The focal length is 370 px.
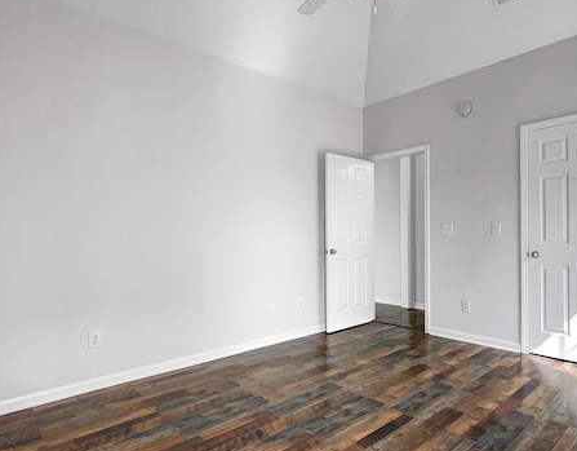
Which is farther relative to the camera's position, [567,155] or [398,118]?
[398,118]

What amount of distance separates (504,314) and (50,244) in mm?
3920

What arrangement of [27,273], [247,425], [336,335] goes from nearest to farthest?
[247,425]
[27,273]
[336,335]

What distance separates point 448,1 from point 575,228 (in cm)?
231

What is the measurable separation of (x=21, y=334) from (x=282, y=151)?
8.86 ft

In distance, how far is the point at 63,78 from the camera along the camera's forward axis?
2.90m

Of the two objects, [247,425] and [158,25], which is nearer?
[247,425]

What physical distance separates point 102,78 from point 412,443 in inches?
131

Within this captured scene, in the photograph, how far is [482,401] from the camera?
7.91 feet

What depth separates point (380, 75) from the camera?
4.31m

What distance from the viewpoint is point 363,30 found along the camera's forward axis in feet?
12.7

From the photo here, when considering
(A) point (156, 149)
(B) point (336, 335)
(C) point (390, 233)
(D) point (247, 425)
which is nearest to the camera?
(D) point (247, 425)

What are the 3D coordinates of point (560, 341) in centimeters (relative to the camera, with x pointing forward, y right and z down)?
(307, 244, 104)

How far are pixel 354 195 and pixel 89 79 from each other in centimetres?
292

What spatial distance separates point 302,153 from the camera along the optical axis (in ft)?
14.0

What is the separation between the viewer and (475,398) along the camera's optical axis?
2.46m

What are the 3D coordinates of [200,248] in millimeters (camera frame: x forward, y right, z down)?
(3520, -787, 213)

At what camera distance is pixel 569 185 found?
3.02 meters

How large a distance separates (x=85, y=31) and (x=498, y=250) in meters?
4.04

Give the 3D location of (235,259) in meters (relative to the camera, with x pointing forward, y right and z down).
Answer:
(3.73, -0.50, 0.33)

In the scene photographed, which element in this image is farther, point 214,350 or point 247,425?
point 214,350

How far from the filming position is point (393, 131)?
4496 millimetres

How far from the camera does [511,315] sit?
3.39m
